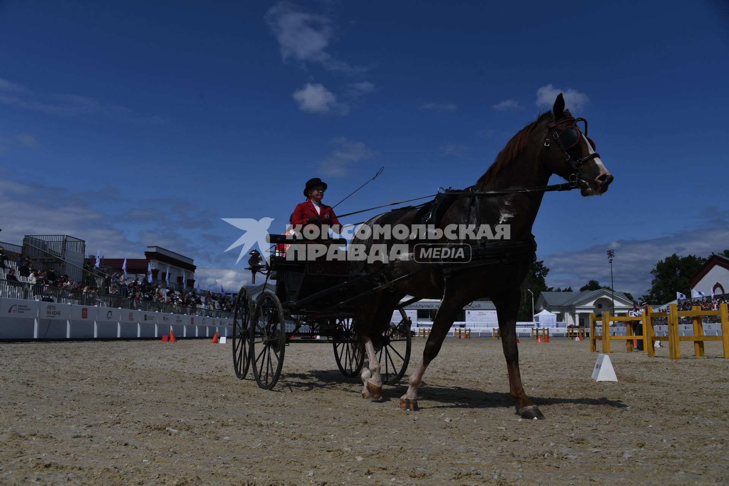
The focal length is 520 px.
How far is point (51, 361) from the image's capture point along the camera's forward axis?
10180mm

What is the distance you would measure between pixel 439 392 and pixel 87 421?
428 cm

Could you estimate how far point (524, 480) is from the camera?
3.08 metres

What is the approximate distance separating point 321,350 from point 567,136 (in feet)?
49.2

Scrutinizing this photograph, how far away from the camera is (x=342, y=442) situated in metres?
3.99

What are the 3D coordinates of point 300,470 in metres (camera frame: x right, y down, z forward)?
(-0.39, 1.40, 3.23)

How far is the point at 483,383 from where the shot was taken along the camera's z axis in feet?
26.9

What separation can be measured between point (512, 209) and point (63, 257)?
99.3 ft

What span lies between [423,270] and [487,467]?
2793mm

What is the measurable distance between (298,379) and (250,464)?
5309 mm

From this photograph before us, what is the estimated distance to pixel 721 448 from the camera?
376 centimetres

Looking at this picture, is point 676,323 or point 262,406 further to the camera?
point 676,323

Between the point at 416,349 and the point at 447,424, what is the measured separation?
14792mm

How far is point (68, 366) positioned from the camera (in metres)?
9.36

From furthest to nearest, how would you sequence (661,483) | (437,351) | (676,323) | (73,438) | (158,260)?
(158,260)
(676,323)
(437,351)
(73,438)
(661,483)

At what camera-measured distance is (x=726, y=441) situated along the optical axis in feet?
13.1

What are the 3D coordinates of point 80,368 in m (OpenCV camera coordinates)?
(-4.94, 2.19, 9.11)

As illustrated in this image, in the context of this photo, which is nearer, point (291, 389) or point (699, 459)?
point (699, 459)

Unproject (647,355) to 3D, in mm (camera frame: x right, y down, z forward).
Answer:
(8079, 3202, 14961)

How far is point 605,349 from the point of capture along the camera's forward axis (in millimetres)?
15469

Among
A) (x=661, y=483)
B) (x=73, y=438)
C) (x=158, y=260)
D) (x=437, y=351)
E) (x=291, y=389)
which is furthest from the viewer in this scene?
(x=158, y=260)

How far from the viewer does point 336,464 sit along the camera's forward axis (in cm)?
338
